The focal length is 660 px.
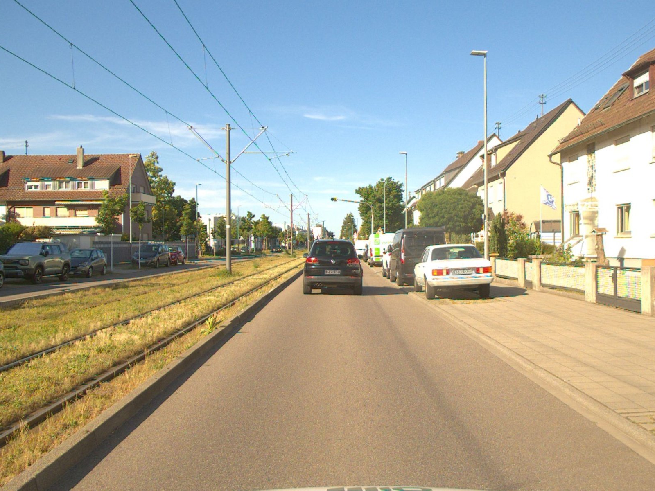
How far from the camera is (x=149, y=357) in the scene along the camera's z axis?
28.9 ft

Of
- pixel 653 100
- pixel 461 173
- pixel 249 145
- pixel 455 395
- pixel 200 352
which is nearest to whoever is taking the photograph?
pixel 455 395

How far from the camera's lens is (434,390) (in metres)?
6.89

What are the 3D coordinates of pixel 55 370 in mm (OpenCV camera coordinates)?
(-3222, 1414, 7944)

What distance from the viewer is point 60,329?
12.0m

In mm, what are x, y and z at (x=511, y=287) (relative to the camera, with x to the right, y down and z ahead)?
(6010, 1296, 21517)

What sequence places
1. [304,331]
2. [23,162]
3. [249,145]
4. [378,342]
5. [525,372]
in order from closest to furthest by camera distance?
[525,372] → [378,342] → [304,331] → [249,145] → [23,162]

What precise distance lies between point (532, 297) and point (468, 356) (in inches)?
342

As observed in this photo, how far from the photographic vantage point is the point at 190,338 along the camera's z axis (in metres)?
10.6

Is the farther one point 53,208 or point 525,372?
point 53,208

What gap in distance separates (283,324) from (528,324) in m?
4.54

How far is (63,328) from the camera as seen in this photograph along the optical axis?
1210cm

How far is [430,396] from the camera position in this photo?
6.55 meters

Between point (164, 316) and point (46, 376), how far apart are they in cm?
622

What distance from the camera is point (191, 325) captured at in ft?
42.9

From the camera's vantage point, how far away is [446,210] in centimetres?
3920

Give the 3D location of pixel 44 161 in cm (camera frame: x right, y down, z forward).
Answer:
(-3362, -951, 7934)

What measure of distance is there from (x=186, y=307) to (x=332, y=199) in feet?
157

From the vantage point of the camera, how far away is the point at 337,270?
1935cm

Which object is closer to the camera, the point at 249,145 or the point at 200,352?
the point at 200,352

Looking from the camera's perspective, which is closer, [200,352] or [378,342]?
[200,352]

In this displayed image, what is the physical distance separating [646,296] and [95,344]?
10289mm

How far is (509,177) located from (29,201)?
54.5 m
